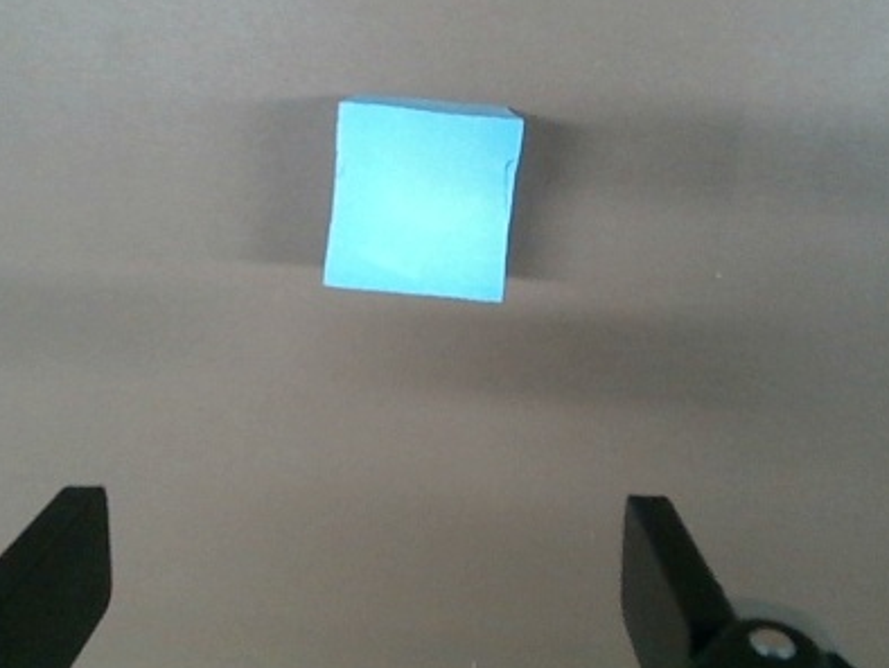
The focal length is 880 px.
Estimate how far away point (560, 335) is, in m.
0.35
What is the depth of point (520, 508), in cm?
36.5
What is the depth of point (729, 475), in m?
0.36
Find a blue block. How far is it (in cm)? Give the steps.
Pixel: (423, 165)
Edges: (414, 294), (432, 103)
Span in pixels = √((432 − 414)² + (294 − 103)²) = 192 px
Physical span ≈ 6.2 cm
Distance from the camera = focal length × physical span / span in pixels = 880 × 6.2 / 192 = 28.4 cm
